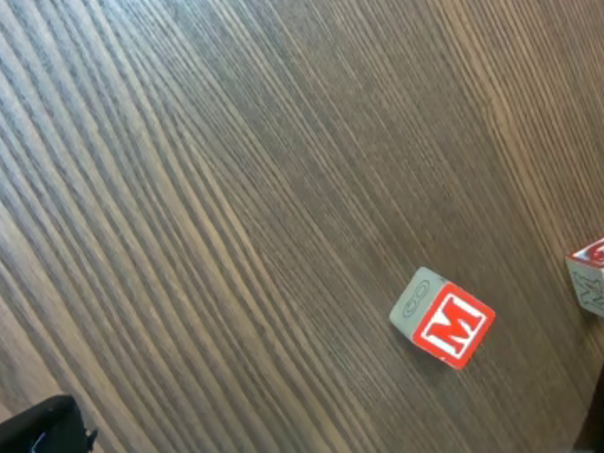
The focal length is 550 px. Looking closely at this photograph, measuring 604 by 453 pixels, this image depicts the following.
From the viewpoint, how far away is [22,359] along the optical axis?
23.5 cm

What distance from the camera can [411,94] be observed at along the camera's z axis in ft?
0.797

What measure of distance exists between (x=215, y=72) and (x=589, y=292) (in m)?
0.204

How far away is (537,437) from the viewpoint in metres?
0.280

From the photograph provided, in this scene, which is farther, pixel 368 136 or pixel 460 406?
pixel 460 406

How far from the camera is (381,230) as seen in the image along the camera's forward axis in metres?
0.250

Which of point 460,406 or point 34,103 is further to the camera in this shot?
point 460,406

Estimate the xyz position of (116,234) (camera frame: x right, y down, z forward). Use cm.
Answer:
(-7.6, 0.3, 23.3)

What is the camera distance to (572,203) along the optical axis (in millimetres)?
263

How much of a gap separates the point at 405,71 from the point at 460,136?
0.040 m

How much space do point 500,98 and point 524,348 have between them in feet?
0.417

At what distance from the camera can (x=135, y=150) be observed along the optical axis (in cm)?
22.9

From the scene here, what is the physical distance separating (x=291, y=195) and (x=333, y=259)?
1.37 inches

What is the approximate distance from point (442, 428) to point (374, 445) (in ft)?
0.117

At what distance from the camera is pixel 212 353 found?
0.246 metres

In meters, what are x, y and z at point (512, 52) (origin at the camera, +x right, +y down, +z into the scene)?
(0.099, -0.081, 0.247)

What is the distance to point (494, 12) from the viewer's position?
0.797 feet

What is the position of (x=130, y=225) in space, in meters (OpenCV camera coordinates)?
(-0.070, 0.000, 0.233)

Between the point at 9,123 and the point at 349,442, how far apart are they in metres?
0.203

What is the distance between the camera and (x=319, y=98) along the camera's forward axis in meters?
0.237
